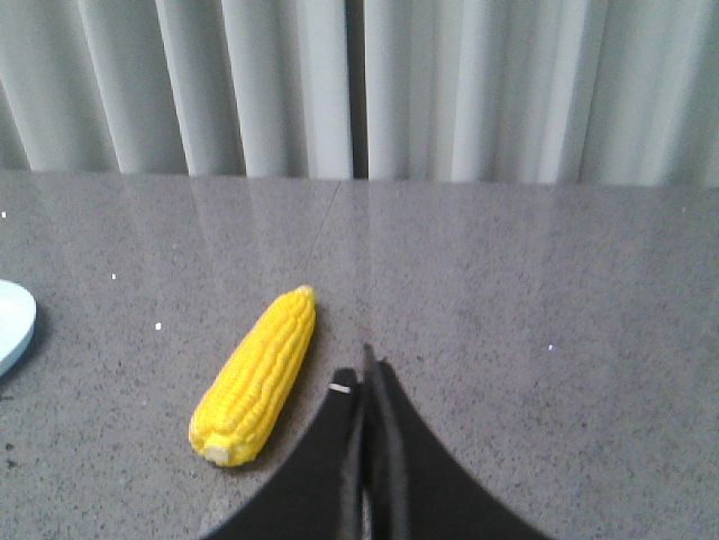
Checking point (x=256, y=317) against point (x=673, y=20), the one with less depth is point (x=256, y=317).
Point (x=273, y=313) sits 0.434 m from the camera.
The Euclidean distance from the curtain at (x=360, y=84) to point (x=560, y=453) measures 0.522 m.
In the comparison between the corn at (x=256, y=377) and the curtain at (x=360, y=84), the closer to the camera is the corn.
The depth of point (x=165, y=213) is 0.691 m.
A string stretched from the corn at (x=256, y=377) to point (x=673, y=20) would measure 0.601 m.
